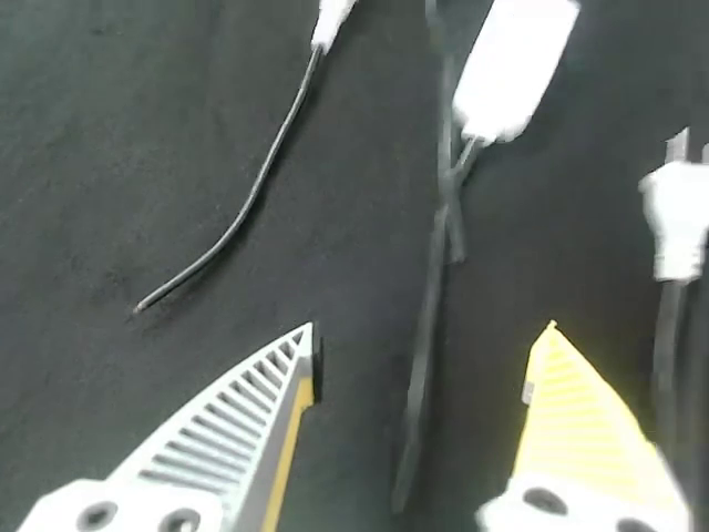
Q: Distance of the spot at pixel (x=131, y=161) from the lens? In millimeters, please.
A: The depth of the spot at pixel (x=131, y=161) is 201 millimeters.
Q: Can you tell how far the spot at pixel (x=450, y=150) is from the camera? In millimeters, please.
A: From where the picture was taken, the spot at pixel (x=450, y=150) is about 194 millimeters away.
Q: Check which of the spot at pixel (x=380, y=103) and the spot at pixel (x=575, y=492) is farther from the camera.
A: Of the pair the spot at pixel (x=380, y=103) and the spot at pixel (x=575, y=492), the one farther out is the spot at pixel (x=380, y=103).
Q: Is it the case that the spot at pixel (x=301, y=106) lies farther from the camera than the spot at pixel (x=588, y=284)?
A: yes
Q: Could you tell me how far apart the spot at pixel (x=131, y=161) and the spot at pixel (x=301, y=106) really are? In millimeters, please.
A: The direct distance between the spot at pixel (x=131, y=161) and the spot at pixel (x=301, y=106) works out to 71 millimeters.
